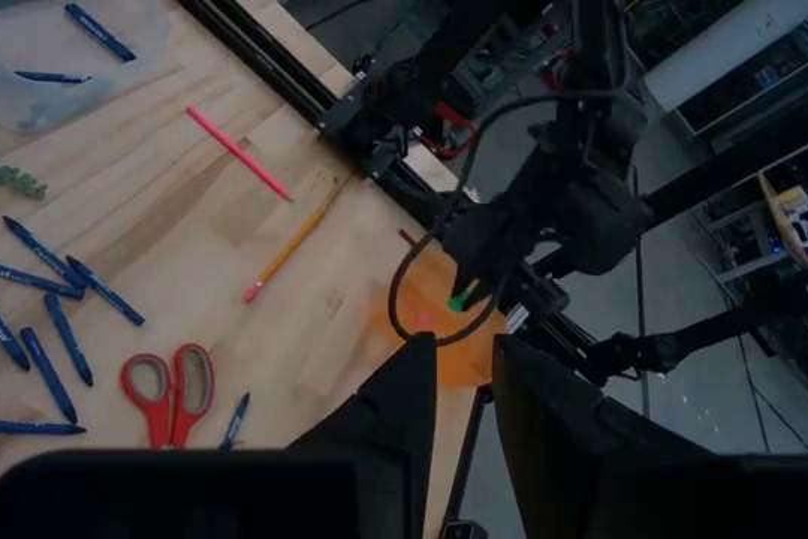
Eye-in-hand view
- Which direction, left or right, aligns the end effector with the red-handled scissors?
- Left
- wrist camera: gripper needs up or down to point at the red-handled scissors?
- Down
- Horizontal alignment with the blue crayon at x=3, y=334 requires moving which way, left or right?
- Left
- Suppose you drive the end effector forward by 8 inches. Would you still come up short of the red-handled scissors? Return a boolean.
- True
- Looking at this photo, what's the depth of the blue crayon at x=3, y=334? Roughly is fine. Don't use digits.
- Fifteen inches
